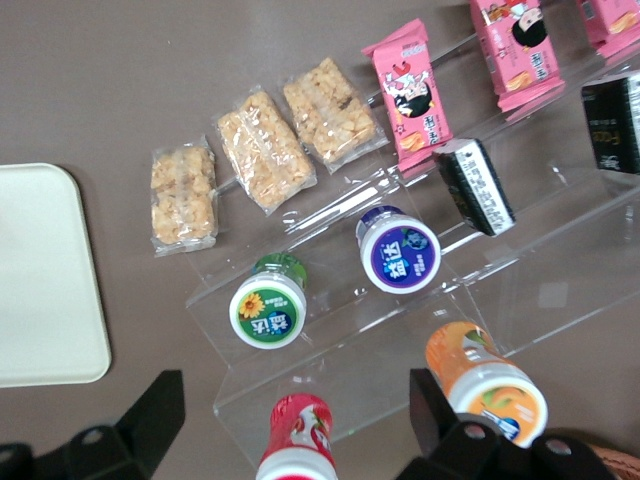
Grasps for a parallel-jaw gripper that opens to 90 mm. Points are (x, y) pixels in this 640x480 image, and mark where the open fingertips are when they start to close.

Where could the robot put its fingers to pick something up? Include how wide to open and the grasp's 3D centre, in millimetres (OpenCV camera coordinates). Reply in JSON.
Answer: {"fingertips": [[440, 200], [497, 170]], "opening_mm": 52, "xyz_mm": [118, -45, 314]}

